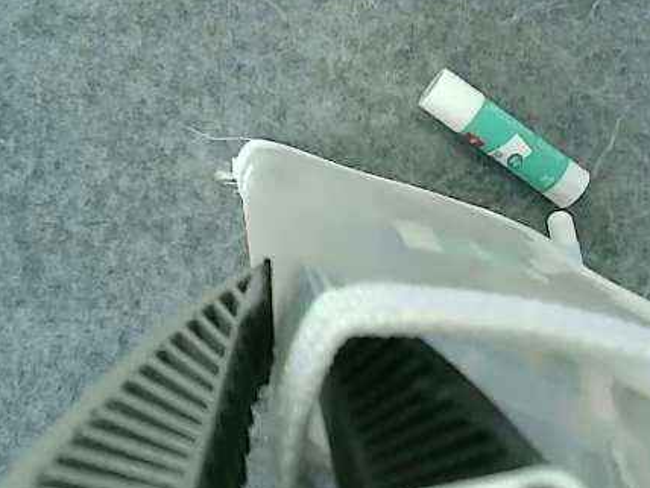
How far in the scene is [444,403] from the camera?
3.66 inches

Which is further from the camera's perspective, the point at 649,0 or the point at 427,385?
the point at 649,0

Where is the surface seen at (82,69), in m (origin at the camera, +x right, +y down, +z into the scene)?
(-0.093, -0.067, 0.265)

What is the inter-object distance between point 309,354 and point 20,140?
0.663 ft

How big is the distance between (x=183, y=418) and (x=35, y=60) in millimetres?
215

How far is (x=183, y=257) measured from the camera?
26.9 cm

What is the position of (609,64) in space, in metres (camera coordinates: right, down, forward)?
(0.127, -0.080, 0.300)

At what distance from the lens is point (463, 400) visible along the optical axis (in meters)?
0.092

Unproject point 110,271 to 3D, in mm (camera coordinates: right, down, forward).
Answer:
(-82, 10, 266)

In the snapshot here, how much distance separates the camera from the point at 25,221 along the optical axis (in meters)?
0.263

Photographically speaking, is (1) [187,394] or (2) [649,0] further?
(2) [649,0]

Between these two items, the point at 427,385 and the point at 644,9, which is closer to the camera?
the point at 427,385

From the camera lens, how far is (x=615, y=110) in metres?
0.300

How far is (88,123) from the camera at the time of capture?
0.266 metres

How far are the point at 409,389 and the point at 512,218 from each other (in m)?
0.204

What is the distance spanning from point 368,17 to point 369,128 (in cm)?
4.7

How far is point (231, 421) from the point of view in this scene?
0.329 feet

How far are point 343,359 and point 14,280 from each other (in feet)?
0.641

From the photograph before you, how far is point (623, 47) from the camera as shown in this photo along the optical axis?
0.301 m

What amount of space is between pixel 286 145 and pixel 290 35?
0.045 m

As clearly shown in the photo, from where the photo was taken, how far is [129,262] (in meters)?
0.267
